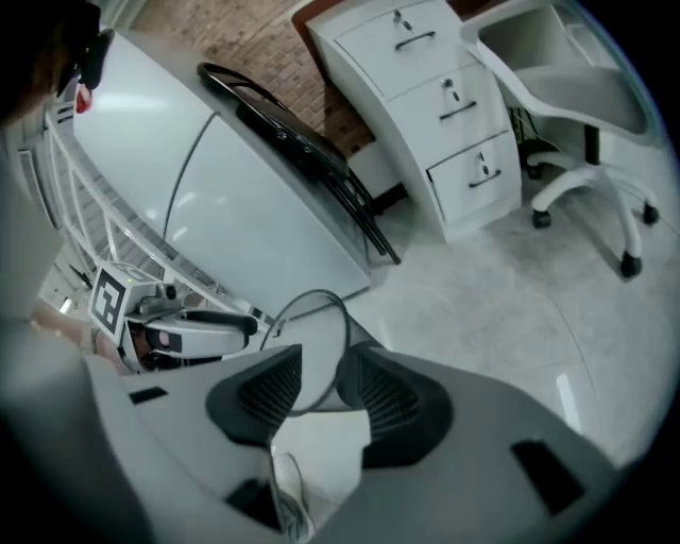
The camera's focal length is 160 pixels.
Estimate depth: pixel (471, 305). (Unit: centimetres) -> Pixel (471, 305) sits about 33.0 centimetres away.
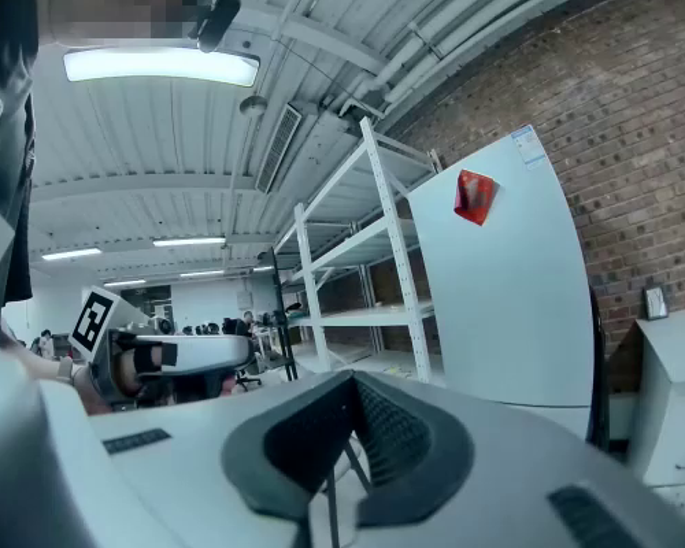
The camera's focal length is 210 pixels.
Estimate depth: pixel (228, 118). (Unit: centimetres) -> Pixel (228, 118) sits about 149.7 centimetres away.
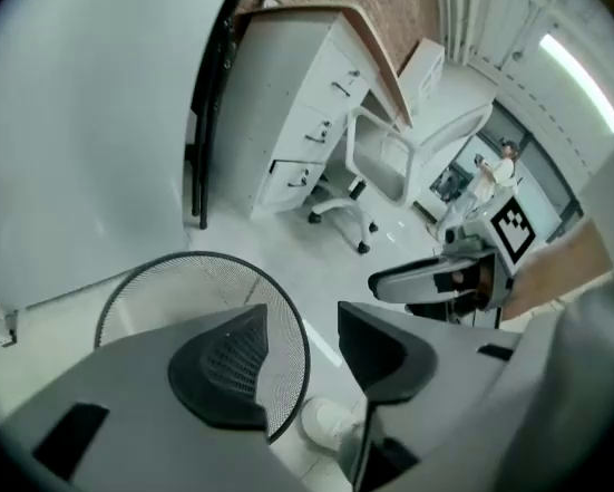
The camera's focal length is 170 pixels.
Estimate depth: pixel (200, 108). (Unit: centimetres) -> Pixel (200, 108) sits about 23.7 centimetres away.
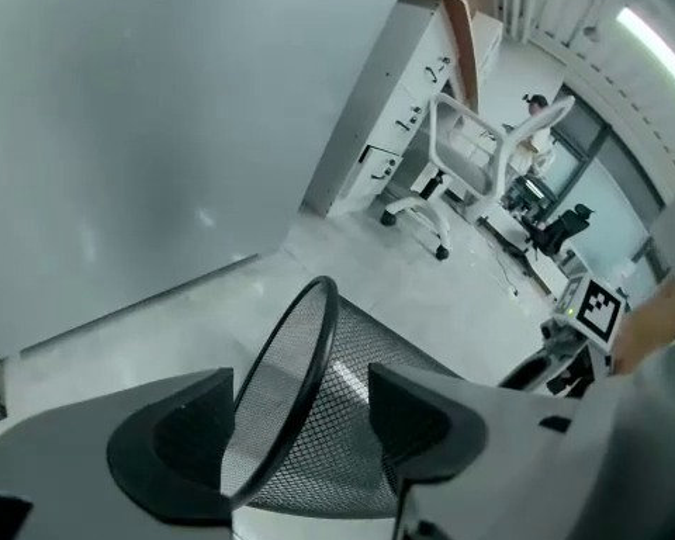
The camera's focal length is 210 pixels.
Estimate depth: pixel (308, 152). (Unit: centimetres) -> Pixel (308, 152) sits about 29.0 centimetres away.
